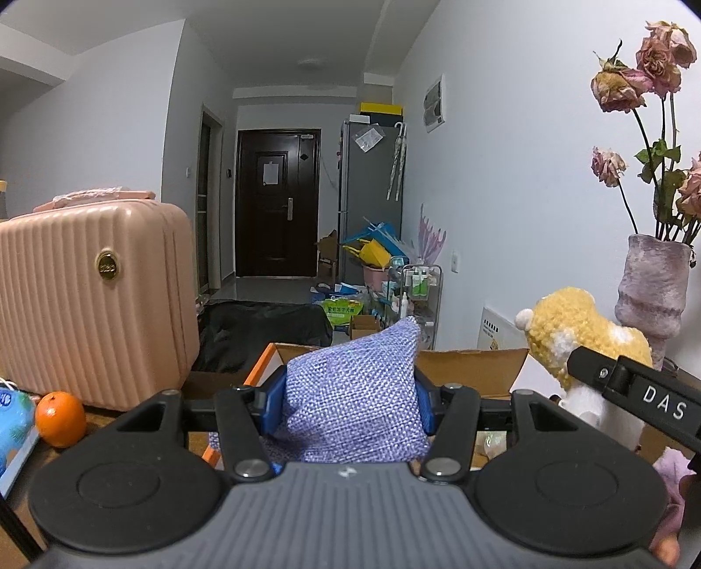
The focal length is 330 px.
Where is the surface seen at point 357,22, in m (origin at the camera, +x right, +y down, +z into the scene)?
(0.077, -2.366, 2.151)

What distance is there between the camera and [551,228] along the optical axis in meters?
0.929

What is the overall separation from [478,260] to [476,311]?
0.244 metres

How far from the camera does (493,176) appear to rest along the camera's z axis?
1294 millimetres

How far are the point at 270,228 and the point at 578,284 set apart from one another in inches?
164.92

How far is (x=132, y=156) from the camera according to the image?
6.678 ft

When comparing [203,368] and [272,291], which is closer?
[203,368]

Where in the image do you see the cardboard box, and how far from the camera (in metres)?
[473,366], 0.378 metres

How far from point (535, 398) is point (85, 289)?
36.0 cm

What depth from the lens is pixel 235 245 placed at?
447.4 centimetres

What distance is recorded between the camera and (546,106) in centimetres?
84.9

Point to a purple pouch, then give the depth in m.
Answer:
(355, 403), 0.114 m

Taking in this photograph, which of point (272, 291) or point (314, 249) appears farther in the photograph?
point (314, 249)

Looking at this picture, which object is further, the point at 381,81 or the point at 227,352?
the point at 381,81

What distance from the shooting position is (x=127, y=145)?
2002mm

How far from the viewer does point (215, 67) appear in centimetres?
283.5

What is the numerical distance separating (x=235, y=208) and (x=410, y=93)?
9.581 ft

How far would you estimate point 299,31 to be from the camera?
2.329 meters

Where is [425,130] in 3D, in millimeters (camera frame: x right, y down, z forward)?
(561, -1195, 2164)
